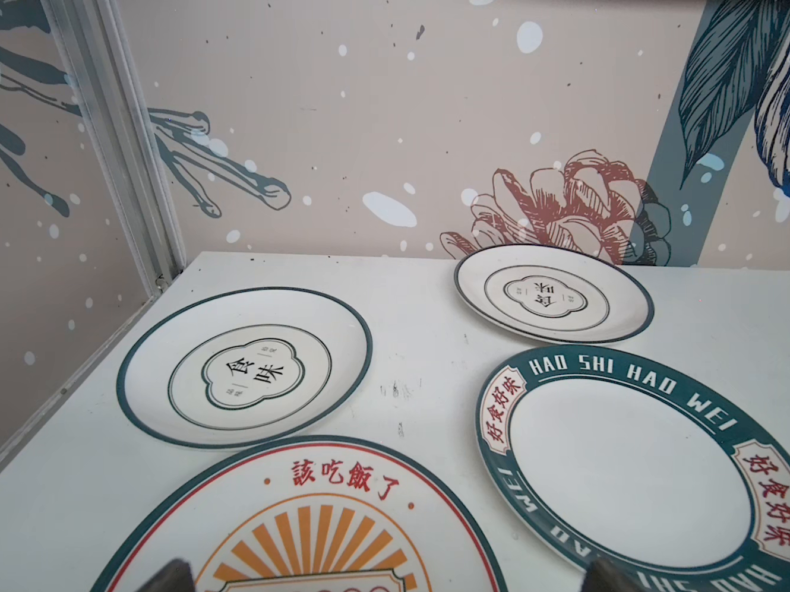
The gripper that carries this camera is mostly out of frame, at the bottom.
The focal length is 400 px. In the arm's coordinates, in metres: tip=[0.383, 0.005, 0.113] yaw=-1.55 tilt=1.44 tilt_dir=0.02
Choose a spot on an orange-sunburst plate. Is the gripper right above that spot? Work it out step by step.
Orange-sunburst plate: pixel (310, 543)
Going straight down, the gripper lands: below the image
Offset right in the image ~ -0.037 m
Offset up in the image ~ 0.066 m
Image right, in the arm's axes = (cos(yaw), sin(yaw)) = (cos(-1.55), sin(-1.55)) = (0.021, -1.000)
Image up, in the arm's axes = (-sin(yaw), cos(yaw)) = (1.000, 0.021)
Move = offset right * image right + offset up * image up = -0.037 * (0.021, -1.000) + 0.066 * (1.000, 0.021) = (0.065, 0.038) m
Target = tip + move = (0.383, 0.005) + (0.065, 0.038) = (0.448, 0.043) m
Length of the move = sqrt(0.065**2 + 0.038**2) = 0.075 m
Lined up (within 0.02 m)? 0.075 >= 0.02, so no
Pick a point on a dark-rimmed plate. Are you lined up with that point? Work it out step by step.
Dark-rimmed plate: pixel (645, 481)
Going straight down, the gripper lands: below the image
Offset right in the image ~ 0.154 m
Offset up in the image ~ 0.103 m
Image right, in the arm's axes = (cos(yaw), sin(yaw)) = (cos(-1.55), sin(-1.55)) = (0.021, -1.000)
Image up, in the arm's axes = (-sin(yaw), cos(yaw)) = (1.000, 0.021)
Move = offset right * image right + offset up * image up = 0.154 * (0.021, -1.000) + 0.103 * (1.000, 0.021) = (0.106, -0.152) m
Target = tip + move = (0.383, 0.005) + (0.106, -0.152) = (0.489, -0.147) m
Length of the move = sqrt(0.106**2 + (-0.152)**2) = 0.185 m
Lined up (within 0.02 m)? 0.185 >= 0.02, so no
